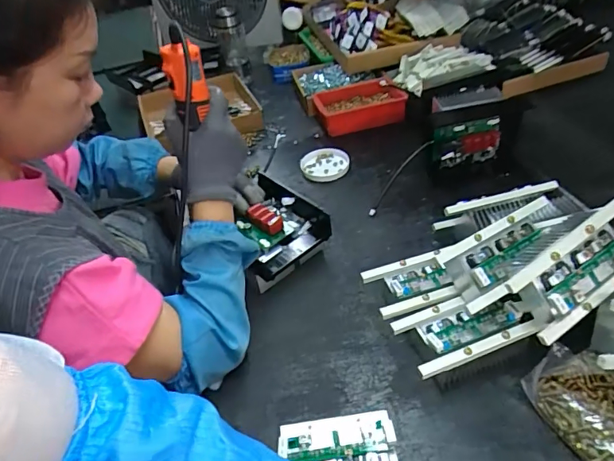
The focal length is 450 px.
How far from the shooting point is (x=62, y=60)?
44.2 centimetres

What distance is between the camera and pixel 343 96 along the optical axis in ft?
3.986

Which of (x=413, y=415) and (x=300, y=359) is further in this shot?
(x=300, y=359)

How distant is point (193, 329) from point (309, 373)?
0.172 metres

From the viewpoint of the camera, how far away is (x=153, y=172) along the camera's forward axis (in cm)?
82.0

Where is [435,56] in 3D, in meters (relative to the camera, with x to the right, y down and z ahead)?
(0.335, -0.454, 1.170)

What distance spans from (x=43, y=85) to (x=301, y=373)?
0.453 metres

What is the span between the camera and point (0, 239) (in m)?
0.420

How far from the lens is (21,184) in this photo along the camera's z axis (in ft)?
1.687

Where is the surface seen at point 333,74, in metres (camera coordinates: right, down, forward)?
(0.078, -0.457, 1.314)

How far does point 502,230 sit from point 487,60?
2.436 feet

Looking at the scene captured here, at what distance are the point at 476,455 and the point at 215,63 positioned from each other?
138.9 centimetres

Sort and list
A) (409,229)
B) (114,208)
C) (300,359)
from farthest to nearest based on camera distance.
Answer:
(114,208)
(409,229)
(300,359)

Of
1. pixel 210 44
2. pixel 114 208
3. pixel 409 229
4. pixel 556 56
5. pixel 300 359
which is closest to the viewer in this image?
pixel 300 359

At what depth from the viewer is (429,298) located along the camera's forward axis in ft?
2.024

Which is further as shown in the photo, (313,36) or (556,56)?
(313,36)

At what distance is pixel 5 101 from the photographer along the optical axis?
1.399 ft

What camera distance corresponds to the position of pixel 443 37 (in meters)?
1.225

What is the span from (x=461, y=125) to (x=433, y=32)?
499mm

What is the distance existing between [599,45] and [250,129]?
954 mm

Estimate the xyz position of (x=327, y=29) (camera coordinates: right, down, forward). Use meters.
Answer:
(0.068, -0.673, 1.505)

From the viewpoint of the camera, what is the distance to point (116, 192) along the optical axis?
899 millimetres

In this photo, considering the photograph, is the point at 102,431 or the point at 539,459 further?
the point at 539,459
